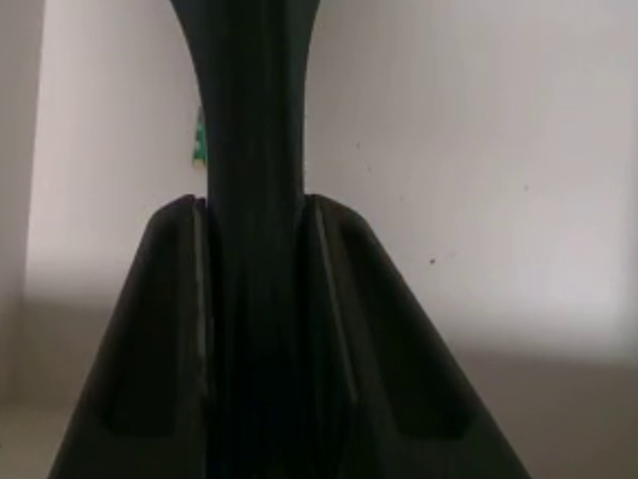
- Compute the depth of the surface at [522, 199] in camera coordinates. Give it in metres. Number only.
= 0.354
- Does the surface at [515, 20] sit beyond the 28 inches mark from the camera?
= no
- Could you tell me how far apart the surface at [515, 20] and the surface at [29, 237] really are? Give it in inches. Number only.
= 10.2
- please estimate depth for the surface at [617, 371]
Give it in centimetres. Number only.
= 35.5
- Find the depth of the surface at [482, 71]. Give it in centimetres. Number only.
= 34.5
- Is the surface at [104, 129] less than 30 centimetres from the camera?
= no
